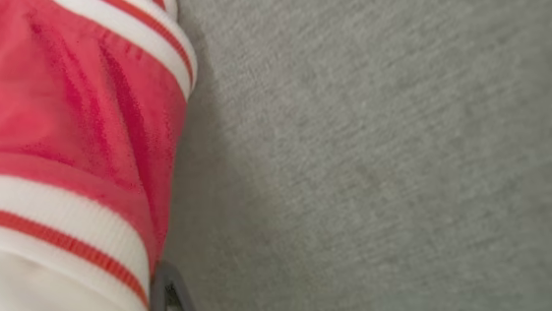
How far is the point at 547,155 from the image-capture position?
11.4 centimetres

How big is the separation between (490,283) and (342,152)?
0.044m

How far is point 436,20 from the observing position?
0.127 meters

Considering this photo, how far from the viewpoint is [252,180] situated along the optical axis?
0.478 feet

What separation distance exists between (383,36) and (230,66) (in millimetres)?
44

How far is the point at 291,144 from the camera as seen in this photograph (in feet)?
0.461

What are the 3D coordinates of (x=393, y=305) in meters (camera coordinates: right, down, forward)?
(0.027, 0.036, 0.125)

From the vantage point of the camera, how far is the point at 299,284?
13.7 centimetres

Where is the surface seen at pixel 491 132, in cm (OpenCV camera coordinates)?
(4.4, -0.4, 11.9)

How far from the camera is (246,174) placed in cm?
14.7

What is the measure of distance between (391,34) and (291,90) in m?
0.027

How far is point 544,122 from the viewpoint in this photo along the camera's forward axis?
11.5 centimetres

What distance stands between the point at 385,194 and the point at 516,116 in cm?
3.0

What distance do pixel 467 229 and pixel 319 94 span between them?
0.158 ft

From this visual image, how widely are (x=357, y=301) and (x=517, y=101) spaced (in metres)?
0.057

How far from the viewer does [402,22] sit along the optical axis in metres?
0.130

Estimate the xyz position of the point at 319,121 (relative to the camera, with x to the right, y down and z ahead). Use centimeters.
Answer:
(1.1, -0.9, 13.7)

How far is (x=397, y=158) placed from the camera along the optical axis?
0.127 m
